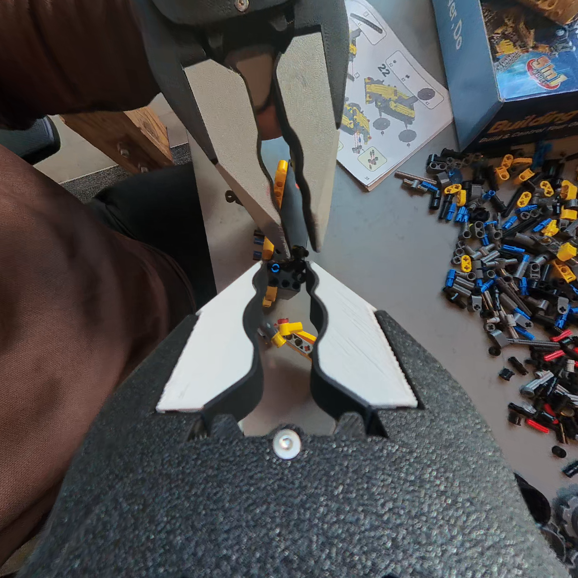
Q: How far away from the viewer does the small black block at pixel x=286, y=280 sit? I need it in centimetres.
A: approx. 16 cm
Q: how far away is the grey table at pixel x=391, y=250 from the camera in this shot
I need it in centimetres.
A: approx. 23 cm
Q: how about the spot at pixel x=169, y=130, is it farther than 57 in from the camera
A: no
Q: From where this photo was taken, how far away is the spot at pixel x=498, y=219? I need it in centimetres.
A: approx. 22 cm
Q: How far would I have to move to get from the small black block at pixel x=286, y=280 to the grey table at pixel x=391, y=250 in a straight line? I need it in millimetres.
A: approx. 132 mm
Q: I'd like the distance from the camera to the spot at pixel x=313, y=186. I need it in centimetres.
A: approx. 13 cm
